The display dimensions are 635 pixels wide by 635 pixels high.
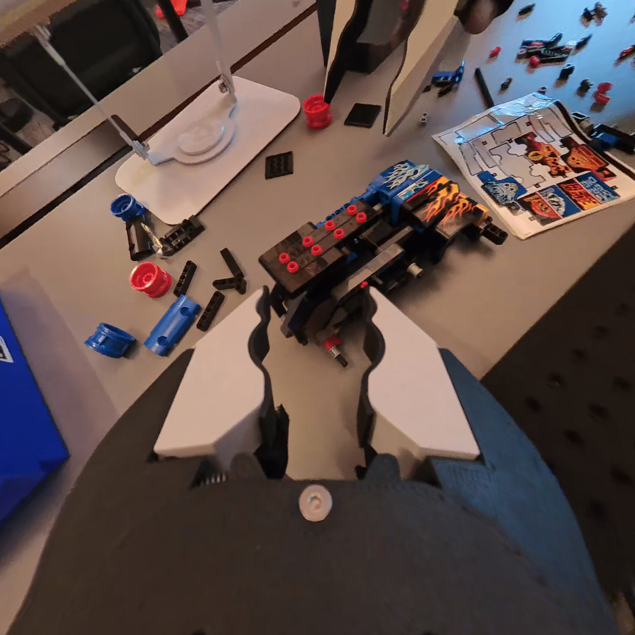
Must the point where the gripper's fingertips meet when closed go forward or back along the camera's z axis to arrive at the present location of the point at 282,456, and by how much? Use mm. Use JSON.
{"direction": "forward", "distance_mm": 39}

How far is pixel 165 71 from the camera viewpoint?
17.18 inches

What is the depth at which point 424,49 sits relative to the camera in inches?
6.24

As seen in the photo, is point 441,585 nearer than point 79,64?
Yes

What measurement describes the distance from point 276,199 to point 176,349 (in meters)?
0.18

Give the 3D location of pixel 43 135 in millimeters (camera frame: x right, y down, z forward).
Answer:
(-2040, -1357, 1986)

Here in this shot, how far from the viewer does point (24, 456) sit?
7.63 inches

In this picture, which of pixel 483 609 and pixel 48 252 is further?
pixel 48 252

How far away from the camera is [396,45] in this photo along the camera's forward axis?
1.086 feet

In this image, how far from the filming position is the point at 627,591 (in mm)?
129

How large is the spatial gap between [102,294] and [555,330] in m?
0.41

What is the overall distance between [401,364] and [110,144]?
0.52m

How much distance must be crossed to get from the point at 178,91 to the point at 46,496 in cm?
52.4

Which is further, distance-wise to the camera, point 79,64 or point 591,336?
point 79,64

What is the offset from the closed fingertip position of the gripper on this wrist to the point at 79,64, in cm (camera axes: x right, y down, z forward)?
(-83.8, -87.5, 78.6)

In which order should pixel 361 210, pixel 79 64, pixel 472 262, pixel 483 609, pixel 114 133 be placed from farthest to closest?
pixel 79 64 > pixel 114 133 > pixel 472 262 > pixel 361 210 > pixel 483 609

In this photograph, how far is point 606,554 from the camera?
0.420 ft

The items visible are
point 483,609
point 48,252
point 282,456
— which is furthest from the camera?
point 48,252

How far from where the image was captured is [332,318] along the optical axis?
0.19m

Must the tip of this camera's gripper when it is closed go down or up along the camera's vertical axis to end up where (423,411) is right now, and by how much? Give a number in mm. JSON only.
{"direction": "down", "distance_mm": 40}

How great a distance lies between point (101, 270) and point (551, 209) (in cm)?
44.2

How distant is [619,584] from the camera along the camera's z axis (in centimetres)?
12.4

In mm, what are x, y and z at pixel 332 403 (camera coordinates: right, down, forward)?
(11, 65, 199)

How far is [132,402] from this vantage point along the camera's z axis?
0.23 meters

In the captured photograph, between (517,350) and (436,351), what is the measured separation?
0.13m

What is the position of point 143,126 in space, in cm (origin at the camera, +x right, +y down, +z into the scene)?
(-25.5, -27.9, 38.9)

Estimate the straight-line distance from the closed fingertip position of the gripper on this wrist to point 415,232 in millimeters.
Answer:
82
